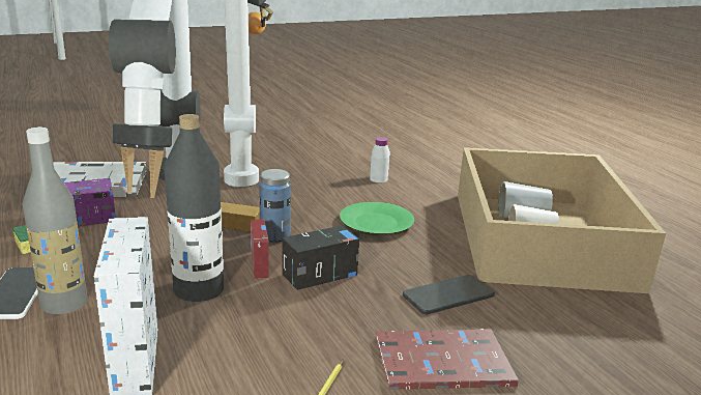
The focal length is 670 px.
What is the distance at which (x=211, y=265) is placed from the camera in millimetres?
1110

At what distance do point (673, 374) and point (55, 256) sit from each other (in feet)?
3.130

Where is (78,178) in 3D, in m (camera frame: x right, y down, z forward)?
(-0.634, -0.044, 1.530)

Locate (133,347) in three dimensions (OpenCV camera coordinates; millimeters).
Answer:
(-284, 196, 855)

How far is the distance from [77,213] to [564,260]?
3.131 ft

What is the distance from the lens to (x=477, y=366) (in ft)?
3.232

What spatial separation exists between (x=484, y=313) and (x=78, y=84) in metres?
1.867

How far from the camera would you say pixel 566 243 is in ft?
3.930

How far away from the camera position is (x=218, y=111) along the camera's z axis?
2.168 meters

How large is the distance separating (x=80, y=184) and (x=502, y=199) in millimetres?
918

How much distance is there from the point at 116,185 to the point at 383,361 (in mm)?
822

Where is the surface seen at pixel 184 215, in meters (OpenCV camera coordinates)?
(-0.265, 0.028, 1.059)

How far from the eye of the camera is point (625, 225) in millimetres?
1333

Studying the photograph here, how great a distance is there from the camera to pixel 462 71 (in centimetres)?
284.7

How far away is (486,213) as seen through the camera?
1.225 m

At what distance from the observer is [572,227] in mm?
1186

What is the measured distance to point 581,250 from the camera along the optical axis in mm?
1202
